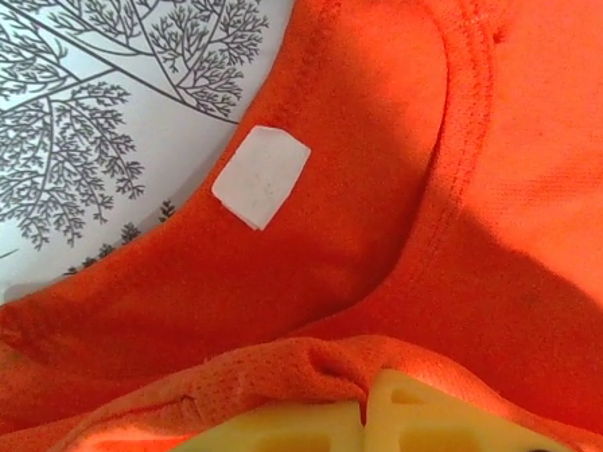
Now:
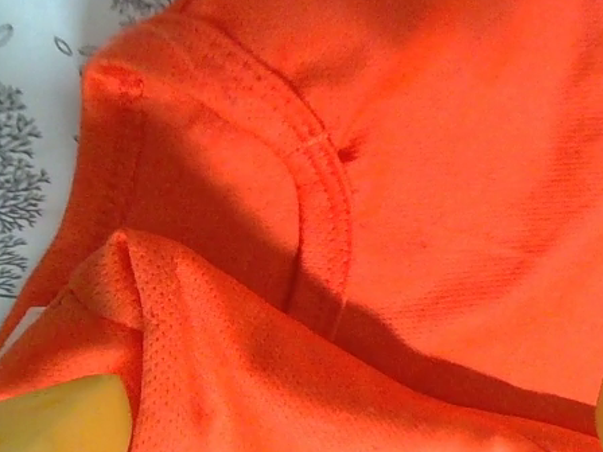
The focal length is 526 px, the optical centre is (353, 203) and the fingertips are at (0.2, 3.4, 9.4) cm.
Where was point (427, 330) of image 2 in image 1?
[535, 207]
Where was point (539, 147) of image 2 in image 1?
out of view
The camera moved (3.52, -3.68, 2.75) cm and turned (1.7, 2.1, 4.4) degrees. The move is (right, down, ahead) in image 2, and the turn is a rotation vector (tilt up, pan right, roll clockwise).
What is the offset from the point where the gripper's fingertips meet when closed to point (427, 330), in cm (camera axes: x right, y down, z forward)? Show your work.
Same point in image 1: (535, 207)
Lens distortion: small
Corrected for the turn = (535, 207) rotated by (-1.7, -2.1, -4.4) degrees = (514, 209)
Parallax in y = 209 - 330 = -121 px
Pixels from centre = 209 - 203 = 6 px
Depth = (focal length · move down - pixels from centre · move ahead) / parallax = (526 · (-3.68) - 6 · 2.75) / (-121) = (-1935.68 - 16.5) / (-121) = -1952.18 / (-121) = 16.1 cm
Right of the camera = (x - centre x) · depth / focal length = (427 - 353) · 16.1 / 526 = 2.3 cm
Down from the camera = (y - centre y) · depth / focal length = (330 - 203) · 16.1 / 526 = 3.9 cm
Offset = (right, down, depth) - fingertips = (2.3, 3.9, 16.1) - (0.2, 3.4, 9.4) = (2.1, 0.5, 6.7) cm
Between the fingers? no
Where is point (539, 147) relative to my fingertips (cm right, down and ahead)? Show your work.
Same point in image 1: out of view, so can't triangulate
Estimated depth ≈ 16.0 cm
Right of the camera = (x - centre x) · depth / focal length = (539 - 353) · 16.0 / 526 = 5.7 cm
Down from the camera = (y - centre y) · depth / focal length = (147 - 203) · 16.0 / 526 = -1.7 cm
Offset = (right, down, depth) - fingertips = (5.7, -1.7, 16.0) - (0.2, 3.4, 9.4) = (5.5, -5.1, 6.6) cm
Between the fingers? no
